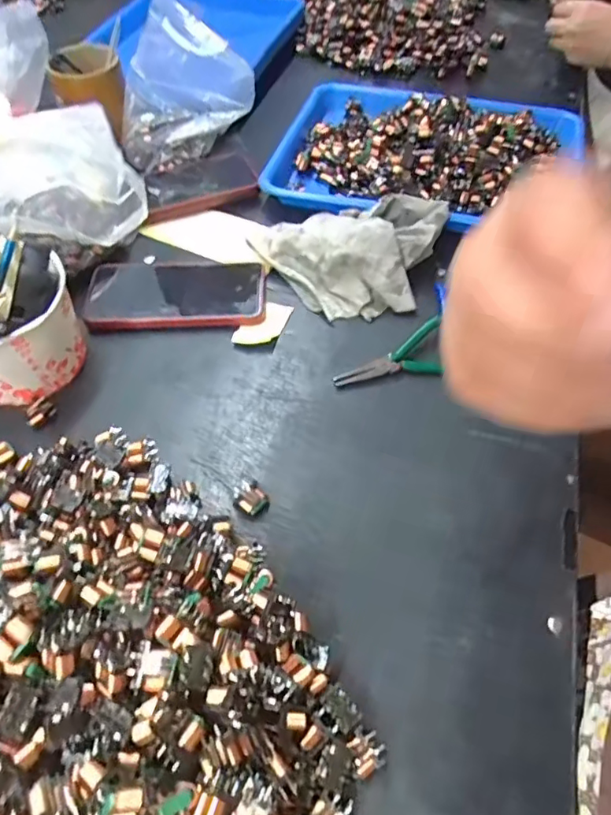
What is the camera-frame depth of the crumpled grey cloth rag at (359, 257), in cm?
52.0
